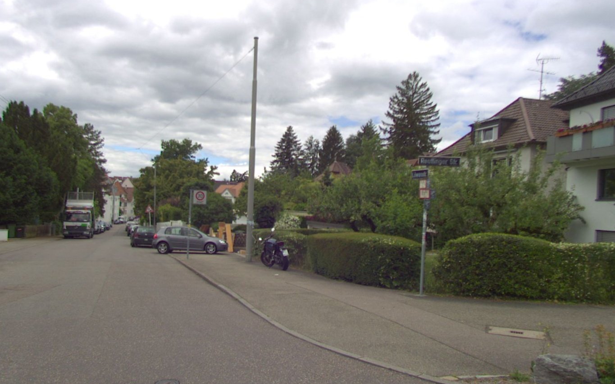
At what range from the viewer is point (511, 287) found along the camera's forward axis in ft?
30.4

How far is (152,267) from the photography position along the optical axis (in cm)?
1468

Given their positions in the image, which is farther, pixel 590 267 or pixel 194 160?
pixel 194 160

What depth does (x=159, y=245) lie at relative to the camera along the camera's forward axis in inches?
917

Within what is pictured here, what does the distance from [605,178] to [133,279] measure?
21.4 metres

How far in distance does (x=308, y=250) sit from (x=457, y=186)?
485cm

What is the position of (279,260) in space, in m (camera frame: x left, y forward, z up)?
(0.95, 14.62, -2.20)

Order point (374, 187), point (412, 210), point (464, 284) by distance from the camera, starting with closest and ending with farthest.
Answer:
point (464, 284)
point (412, 210)
point (374, 187)

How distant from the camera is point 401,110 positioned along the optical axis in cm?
8254

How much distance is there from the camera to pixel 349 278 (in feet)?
39.7

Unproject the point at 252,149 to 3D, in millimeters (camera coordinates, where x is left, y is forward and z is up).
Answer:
(2253, 18146, 1676)

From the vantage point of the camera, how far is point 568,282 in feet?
30.4

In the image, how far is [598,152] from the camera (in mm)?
20650

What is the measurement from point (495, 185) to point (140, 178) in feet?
194

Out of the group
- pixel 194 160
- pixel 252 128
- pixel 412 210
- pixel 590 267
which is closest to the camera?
pixel 590 267

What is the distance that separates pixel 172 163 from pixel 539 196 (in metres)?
59.4

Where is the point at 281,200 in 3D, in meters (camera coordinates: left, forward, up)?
(1.82, 31.06, -0.57)

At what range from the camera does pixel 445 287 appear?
10.2m

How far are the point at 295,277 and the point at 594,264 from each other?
264 inches

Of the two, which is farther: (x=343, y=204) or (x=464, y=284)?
(x=343, y=204)

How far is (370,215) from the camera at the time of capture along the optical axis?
16.0m

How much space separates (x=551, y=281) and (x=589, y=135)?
14717mm
